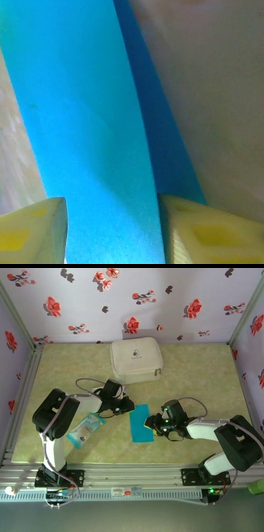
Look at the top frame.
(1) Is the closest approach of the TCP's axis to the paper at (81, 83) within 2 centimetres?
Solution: nope
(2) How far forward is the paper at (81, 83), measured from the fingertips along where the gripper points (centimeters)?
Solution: 3.0 centimetres
